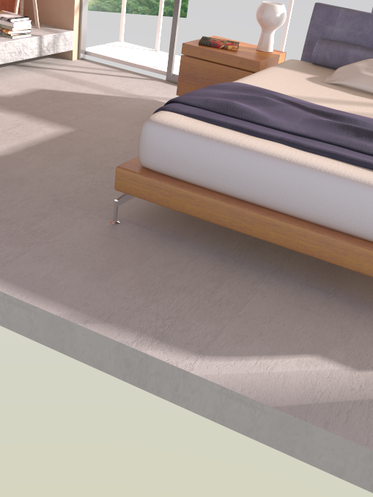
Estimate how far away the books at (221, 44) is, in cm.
489.7
